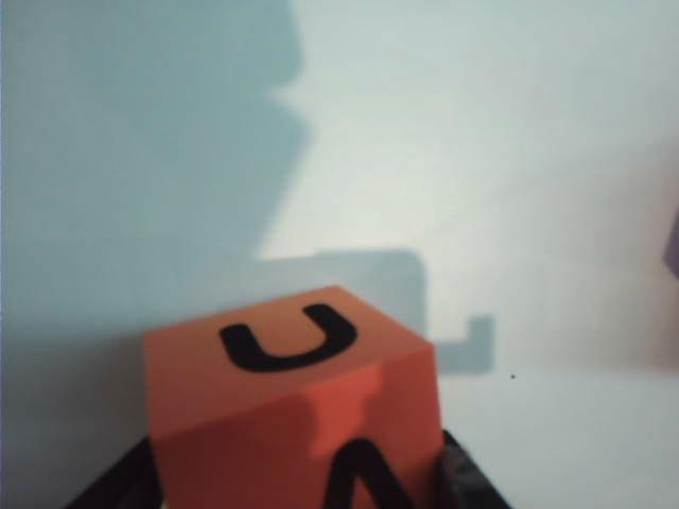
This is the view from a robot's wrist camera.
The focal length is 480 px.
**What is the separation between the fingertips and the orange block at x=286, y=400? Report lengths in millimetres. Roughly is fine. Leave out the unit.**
22

